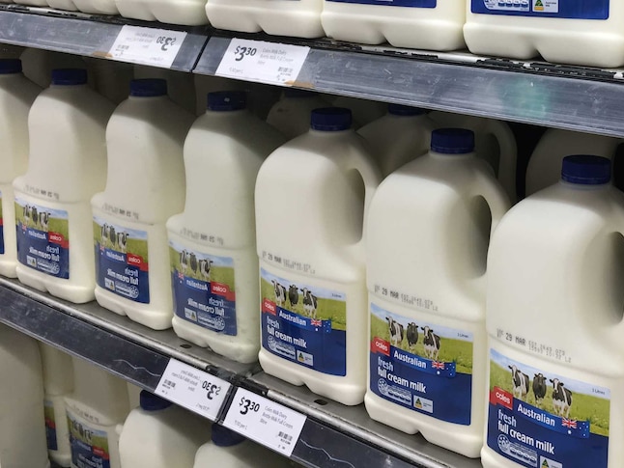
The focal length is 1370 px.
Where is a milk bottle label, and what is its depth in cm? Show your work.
Location: (421, 365)
Edges: (370, 320), (470, 408)
Size in pixels = √((470 − 370)² + (408 − 320)²) = 133 px
True size ≈ 11.1 cm
Depth = focal length × true size ÷ size in pixels = 1370 × 11.1 ÷ 133 = 114.3 cm
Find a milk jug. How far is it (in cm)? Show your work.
Location: (431, 293)
Edges: (425, 435), (439, 131)
Size in pixels = √((439 − 425)² + (435 − 131)²) = 304 px
True size ≈ 25.1 cm
Depth = focal length × true size ÷ size in pixels = 1370 × 25.1 ÷ 304 = 113.1 cm
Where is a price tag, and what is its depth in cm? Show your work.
Location: (262, 62)
Edges: (220, 61), (303, 62)
Size in pixels = √((303 − 220)² + (62 − 61)²) = 83 px
True size ≈ 7.0 cm
Depth = focal length × true size ÷ size in pixels = 1370 × 7.0 ÷ 83 = 115.5 cm
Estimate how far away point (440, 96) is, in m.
1.03
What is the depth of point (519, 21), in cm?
100.0
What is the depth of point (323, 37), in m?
1.15
